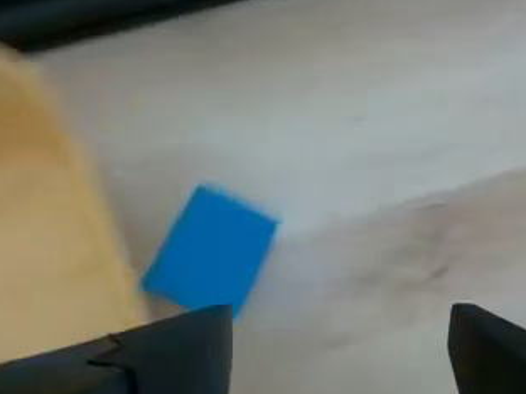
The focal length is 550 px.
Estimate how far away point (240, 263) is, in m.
0.18
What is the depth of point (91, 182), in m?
0.16
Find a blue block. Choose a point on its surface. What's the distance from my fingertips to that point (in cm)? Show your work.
Where the fingertips would meet: at (342, 331), depth ≈ 11.0 cm
Blue block: at (211, 253), depth ≈ 18.4 cm
Forward = object depth − fingertip depth = 18.4 − 11.0 = 7.4 cm
Right of the fingertips ≈ -3.7 cm
Down from the fingertips ≈ -1.3 cm
Straight-line distance = √(forward² + right² + down²) = √(7.4² + (-3.7)² + (-1.3)²) = 8.4 cm
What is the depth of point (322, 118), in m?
0.21
